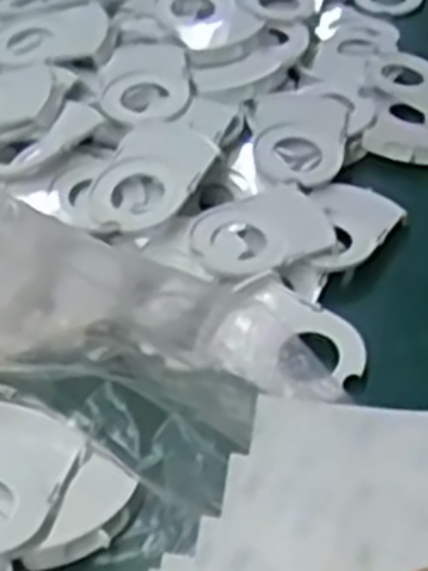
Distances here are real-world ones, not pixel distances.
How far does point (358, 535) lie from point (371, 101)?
320 millimetres

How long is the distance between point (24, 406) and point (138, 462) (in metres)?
0.06

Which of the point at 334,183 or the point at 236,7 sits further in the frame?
the point at 236,7

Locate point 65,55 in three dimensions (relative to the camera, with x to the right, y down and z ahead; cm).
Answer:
(-9.3, -14.6, 61.9)

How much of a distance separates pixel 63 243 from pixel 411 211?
0.20 metres

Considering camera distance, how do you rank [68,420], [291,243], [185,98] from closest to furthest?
[68,420], [291,243], [185,98]

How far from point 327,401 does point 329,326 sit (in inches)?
2.30

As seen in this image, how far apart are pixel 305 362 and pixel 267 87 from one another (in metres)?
0.23

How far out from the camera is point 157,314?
18.02 inches

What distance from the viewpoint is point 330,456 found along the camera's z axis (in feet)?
1.32

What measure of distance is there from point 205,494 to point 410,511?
3.33 inches

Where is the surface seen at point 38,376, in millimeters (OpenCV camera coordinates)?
(-78, 41, 441)

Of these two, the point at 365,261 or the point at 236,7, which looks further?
the point at 236,7

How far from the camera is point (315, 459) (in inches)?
15.82

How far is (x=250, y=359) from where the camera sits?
0.44 metres

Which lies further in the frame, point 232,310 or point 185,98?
point 185,98

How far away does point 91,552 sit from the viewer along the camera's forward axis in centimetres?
40.0

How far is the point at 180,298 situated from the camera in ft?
1.47

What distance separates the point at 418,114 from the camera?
1.986 feet

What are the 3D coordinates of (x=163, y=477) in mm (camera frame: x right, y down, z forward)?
(-21, 83, 422)

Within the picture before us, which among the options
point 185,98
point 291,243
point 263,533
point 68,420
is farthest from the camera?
point 185,98

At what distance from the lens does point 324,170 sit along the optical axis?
0.56 metres

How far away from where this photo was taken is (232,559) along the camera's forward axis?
0.39m
